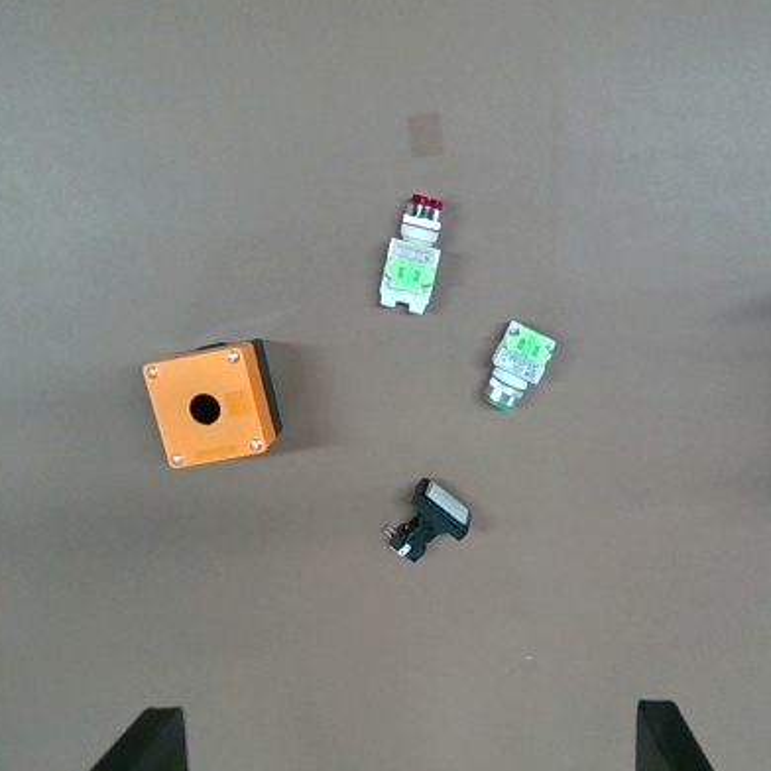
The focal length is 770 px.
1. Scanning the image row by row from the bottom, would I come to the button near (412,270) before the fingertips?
No.
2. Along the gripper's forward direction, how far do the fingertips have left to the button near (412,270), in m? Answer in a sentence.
To be level with the button near (412,270), the gripper must still advance 0.403 meters.
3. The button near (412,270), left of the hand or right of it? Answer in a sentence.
With the gripper as reference, the button near (412,270) sits to the left.
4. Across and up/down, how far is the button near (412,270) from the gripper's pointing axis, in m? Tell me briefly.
You'd move 0.028 meters to the left and 0.146 meters up.
